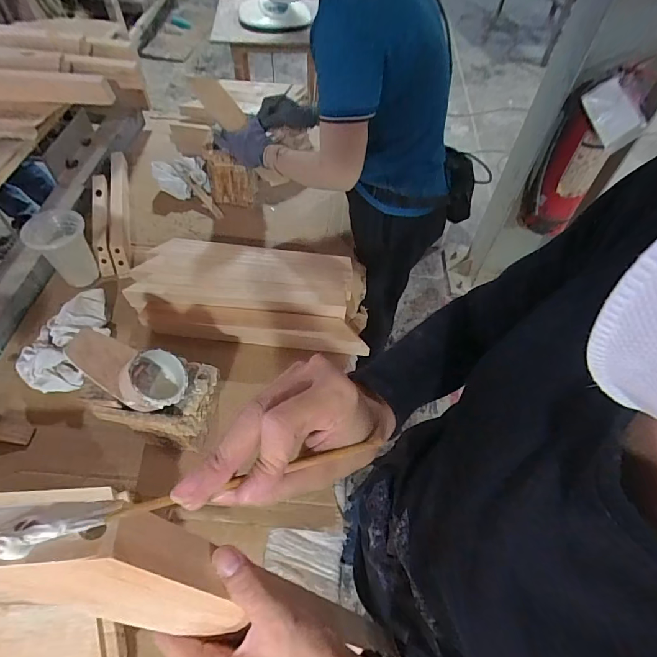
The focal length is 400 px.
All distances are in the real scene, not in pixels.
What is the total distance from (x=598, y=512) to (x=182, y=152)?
3.995ft

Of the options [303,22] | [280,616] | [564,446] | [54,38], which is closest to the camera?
[564,446]

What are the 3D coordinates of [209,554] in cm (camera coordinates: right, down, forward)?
(-7.1, 13.5, 24.3)

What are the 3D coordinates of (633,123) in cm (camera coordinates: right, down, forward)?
(86.3, -58.0, 114.4)

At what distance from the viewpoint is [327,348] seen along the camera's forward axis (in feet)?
2.74

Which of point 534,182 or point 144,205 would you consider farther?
point 534,182

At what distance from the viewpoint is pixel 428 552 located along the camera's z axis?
12.36 inches

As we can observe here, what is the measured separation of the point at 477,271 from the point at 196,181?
4.161 feet

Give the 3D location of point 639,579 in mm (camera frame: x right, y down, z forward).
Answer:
(128, 103, 166)

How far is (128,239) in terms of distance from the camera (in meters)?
0.96

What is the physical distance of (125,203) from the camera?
101.7 centimetres

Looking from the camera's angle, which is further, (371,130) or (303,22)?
(303,22)

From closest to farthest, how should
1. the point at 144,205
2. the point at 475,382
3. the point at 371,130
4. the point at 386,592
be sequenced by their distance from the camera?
the point at 475,382 → the point at 386,592 → the point at 371,130 → the point at 144,205

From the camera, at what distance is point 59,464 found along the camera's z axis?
2.220 feet

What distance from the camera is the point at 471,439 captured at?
0.28 metres

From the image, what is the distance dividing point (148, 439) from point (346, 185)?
0.63 metres

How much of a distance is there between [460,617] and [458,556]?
0.112 ft

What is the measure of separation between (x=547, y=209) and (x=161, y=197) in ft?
4.18

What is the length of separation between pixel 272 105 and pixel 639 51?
1007mm

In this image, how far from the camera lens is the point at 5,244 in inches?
68.00

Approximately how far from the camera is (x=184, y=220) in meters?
1.04

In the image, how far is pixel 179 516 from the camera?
0.65 m

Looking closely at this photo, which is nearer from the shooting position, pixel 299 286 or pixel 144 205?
pixel 299 286
